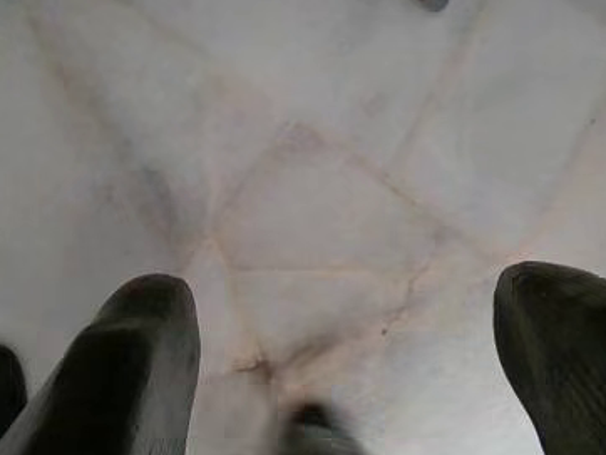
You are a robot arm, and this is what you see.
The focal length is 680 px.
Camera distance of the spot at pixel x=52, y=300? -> Around 66.4 cm
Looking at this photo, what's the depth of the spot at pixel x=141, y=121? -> Around 68.8 cm
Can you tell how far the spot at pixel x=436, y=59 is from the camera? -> Around 69.5 cm
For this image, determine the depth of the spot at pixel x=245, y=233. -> Around 67.2 cm
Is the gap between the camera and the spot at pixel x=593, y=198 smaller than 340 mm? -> No
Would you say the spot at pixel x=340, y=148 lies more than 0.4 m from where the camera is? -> Yes
